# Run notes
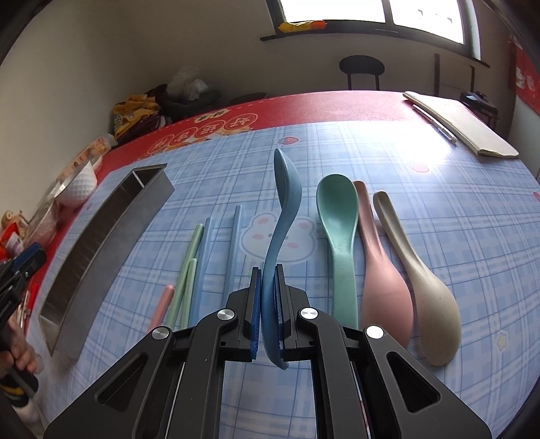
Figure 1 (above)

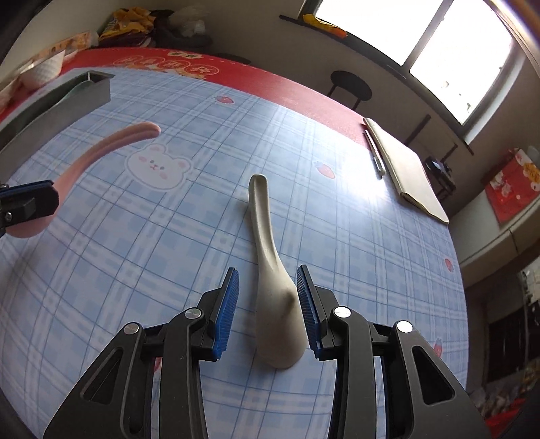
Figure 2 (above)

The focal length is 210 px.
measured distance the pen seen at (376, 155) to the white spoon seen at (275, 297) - 316mm
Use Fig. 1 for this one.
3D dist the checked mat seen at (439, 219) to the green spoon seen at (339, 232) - 105mm
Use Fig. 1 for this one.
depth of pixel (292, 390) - 98mm
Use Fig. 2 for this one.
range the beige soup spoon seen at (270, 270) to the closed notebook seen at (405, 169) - 367mm
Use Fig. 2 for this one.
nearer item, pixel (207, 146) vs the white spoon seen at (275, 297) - The white spoon seen at (275, 297)
